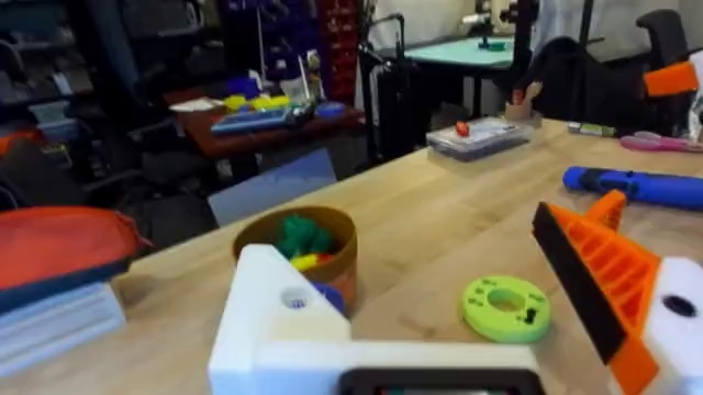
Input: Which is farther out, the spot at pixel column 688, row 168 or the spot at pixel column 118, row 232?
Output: The spot at pixel column 688, row 168
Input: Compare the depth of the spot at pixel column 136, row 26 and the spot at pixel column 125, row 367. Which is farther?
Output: The spot at pixel column 136, row 26
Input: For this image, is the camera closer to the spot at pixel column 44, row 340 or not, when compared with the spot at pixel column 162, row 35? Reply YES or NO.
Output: YES
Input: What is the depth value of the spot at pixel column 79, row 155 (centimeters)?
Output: ~268.3 centimeters
